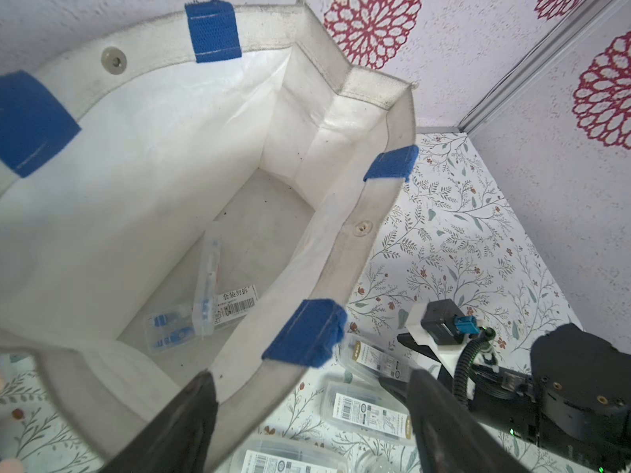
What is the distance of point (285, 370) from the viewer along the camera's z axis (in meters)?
0.121

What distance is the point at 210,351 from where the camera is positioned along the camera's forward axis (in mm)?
299

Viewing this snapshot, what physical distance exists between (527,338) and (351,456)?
1.253 feet

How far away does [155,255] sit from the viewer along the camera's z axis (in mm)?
283

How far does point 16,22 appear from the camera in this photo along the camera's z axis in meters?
0.267

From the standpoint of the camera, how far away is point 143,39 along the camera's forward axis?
0.167 m

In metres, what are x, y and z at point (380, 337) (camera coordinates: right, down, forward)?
(0.092, 0.135, 0.375)

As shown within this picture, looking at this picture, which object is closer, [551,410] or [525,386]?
[551,410]

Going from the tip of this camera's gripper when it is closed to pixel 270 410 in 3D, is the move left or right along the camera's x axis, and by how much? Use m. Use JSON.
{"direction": "left", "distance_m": 0.020}

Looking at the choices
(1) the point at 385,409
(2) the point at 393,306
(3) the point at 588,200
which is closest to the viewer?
(1) the point at 385,409

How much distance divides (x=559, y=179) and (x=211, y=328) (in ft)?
2.590

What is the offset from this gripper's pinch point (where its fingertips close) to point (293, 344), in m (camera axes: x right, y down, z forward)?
(-0.013, 0.001, 0.036)

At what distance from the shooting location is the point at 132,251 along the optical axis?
0.244 metres

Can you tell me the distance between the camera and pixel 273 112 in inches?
11.90

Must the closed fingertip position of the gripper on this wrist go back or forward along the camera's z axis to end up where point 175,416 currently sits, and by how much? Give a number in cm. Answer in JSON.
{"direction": "back", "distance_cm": 2.3}

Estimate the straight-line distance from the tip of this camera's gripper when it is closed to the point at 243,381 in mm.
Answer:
48

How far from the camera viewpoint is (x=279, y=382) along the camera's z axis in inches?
4.60

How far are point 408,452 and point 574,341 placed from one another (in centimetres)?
22.9

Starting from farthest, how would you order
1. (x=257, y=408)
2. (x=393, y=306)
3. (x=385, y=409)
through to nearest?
(x=393, y=306), (x=385, y=409), (x=257, y=408)

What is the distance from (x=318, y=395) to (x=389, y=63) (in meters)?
0.512

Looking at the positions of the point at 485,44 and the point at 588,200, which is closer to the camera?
the point at 485,44

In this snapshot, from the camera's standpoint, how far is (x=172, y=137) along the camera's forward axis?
223mm

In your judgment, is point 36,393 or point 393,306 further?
point 393,306

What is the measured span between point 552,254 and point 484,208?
9.83 inches

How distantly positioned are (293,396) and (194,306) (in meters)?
0.151

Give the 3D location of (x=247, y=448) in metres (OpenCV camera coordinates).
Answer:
(-0.071, 0.206, 0.277)

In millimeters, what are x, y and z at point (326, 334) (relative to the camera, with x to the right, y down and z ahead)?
(5, 44, 128)
